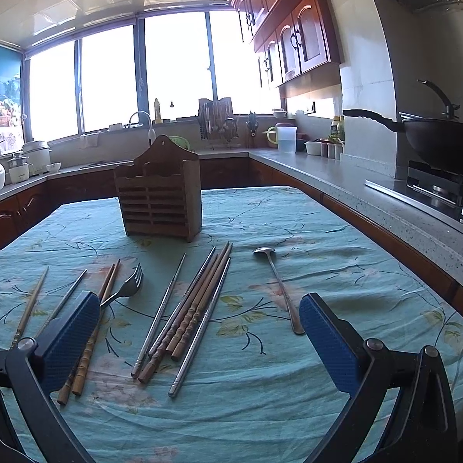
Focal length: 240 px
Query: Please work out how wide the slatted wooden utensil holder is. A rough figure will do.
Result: 15 cm
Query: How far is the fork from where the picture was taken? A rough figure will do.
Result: 27 cm
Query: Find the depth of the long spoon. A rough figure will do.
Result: 27 cm
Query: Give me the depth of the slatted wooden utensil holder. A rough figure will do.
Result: 39 cm
